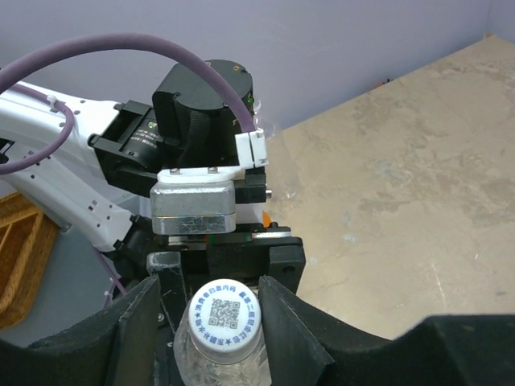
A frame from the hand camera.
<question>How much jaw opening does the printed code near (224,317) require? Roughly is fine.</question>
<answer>11 mm.</answer>
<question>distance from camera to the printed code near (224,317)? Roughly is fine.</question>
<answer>136 mm.</answer>
